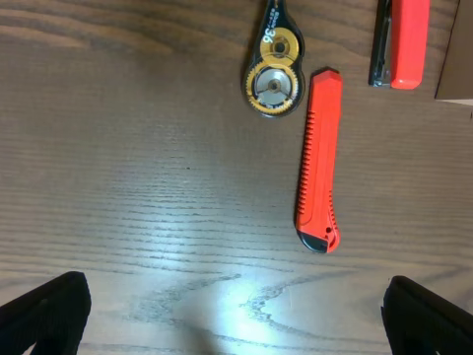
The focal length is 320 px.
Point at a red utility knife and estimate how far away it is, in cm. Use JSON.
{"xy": [316, 226], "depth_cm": 26.5}
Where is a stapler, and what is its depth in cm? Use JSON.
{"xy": [397, 58], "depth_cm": 21.9}
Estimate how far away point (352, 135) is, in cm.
26.9
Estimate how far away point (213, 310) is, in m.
0.289
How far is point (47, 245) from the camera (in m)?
0.260
